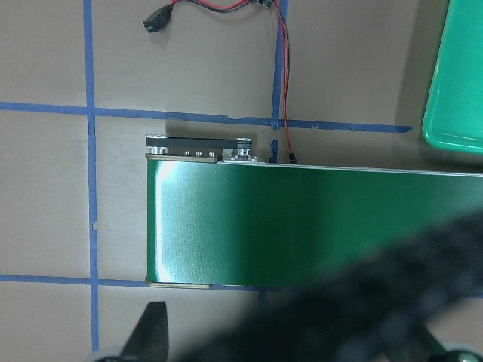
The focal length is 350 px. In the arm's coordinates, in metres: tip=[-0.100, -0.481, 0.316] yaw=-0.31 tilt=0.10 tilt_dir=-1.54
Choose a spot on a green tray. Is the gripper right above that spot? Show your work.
Green tray: pixel (453, 117)
Going straight down, the gripper lands at: (247, 190)
Offset right in the picture: about 0.284 m
Offset up in the picture: about 0.078 m
Picture right, in the arm's axes = (cos(yaw), sin(yaw)) = (cos(-0.31), sin(-0.31)) = (0.952, -0.305)
Picture up, in the arm's axes = (-sin(yaw), cos(yaw)) = (0.305, 0.952)
Move = offset right * picture right + offset up * picture up = 0.284 * (0.952, -0.305) + 0.078 * (0.305, 0.952) = (0.294, -0.012) m
Target = tip + move = (-0.100, -0.481) + (0.294, -0.012) = (0.194, -0.493) m
Distance to move = sqrt(0.294^2 + (-0.012)^2) = 0.294 m
Lined up (within 0.02 m)? 0.294 >= 0.02, so no
